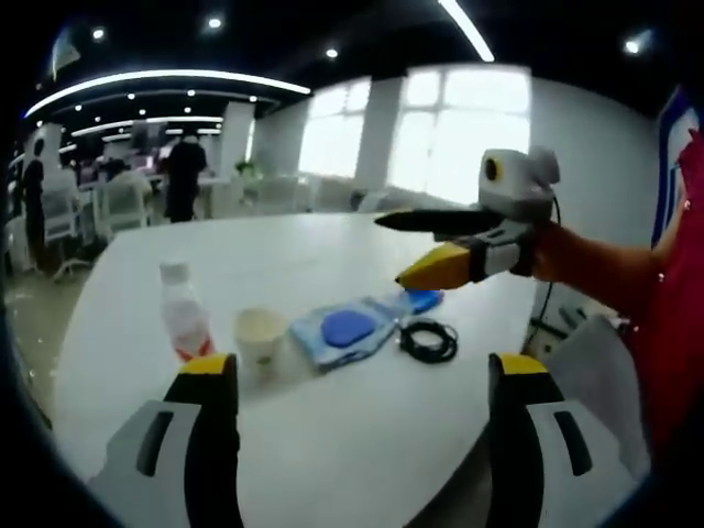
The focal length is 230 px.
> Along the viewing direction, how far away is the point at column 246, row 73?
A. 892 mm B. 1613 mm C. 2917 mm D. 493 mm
C. 2917 mm
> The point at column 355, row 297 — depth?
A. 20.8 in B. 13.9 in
A. 20.8 in
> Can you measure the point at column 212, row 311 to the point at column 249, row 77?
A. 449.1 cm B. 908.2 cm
A. 449.1 cm
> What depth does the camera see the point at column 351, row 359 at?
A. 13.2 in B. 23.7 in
A. 13.2 in
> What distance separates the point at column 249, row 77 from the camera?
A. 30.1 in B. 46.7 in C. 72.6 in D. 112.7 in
D. 112.7 in
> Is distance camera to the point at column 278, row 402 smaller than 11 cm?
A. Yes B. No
B. No
